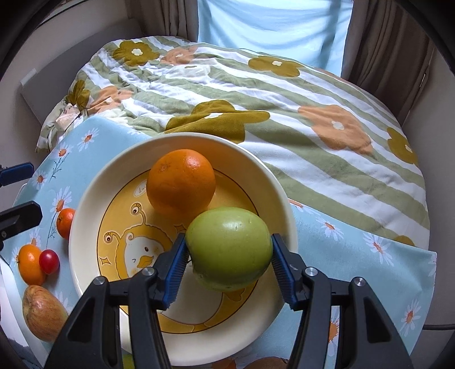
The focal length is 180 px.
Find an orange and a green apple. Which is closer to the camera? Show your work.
Orange: pixel (181, 181), depth ≈ 11.8 cm
Green apple: pixel (228, 241), depth ≈ 9.2 cm
Comparison: 9.2 < 11.8
Answer: green apple
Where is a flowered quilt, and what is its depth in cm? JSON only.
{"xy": [338, 153], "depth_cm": 42.0}
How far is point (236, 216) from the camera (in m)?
0.102
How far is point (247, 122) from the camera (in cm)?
44.3
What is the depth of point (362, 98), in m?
0.574
